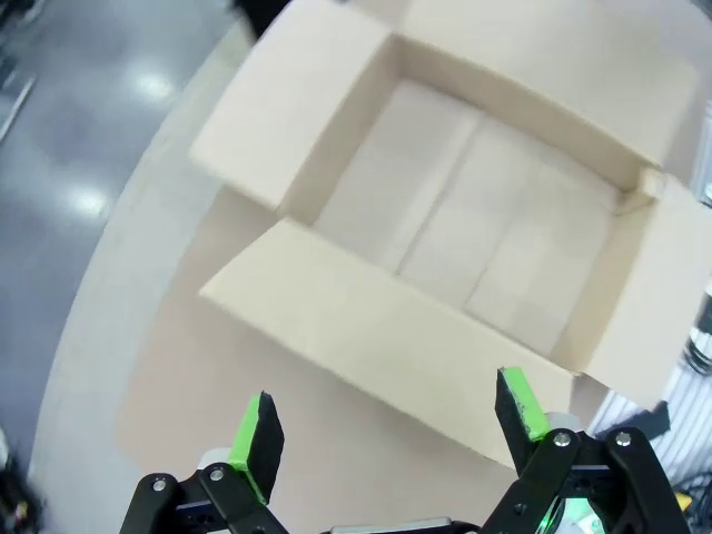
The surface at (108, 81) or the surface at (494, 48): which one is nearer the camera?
The surface at (494, 48)
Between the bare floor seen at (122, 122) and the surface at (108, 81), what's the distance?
About 36.1 cm
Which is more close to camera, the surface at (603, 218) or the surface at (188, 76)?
The surface at (603, 218)
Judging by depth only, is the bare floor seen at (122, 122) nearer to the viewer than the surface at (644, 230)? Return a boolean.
False
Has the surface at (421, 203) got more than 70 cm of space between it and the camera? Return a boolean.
False
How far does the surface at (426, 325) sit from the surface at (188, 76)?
About 178.2 cm
